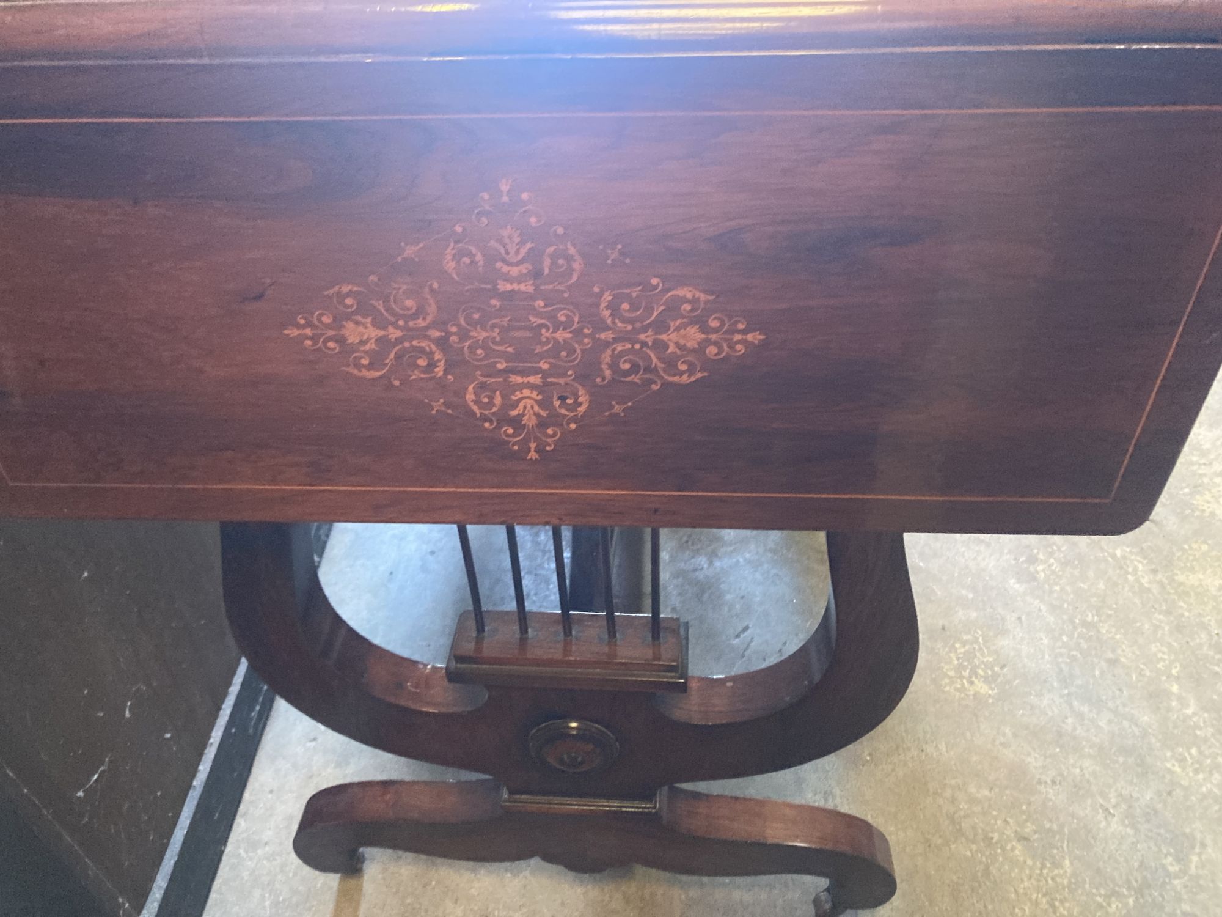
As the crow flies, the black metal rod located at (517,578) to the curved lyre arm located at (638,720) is 173 millimetres.
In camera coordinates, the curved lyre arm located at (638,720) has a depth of 997 millimetres.
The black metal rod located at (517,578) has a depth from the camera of 921 millimetres.
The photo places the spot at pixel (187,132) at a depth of 663 millimetres.
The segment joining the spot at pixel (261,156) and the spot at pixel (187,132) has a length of 41 millimetres.
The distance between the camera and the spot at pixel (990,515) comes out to 767 millimetres.
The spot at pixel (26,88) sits 654 millimetres from the camera.
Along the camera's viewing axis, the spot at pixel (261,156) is 668 millimetres out.
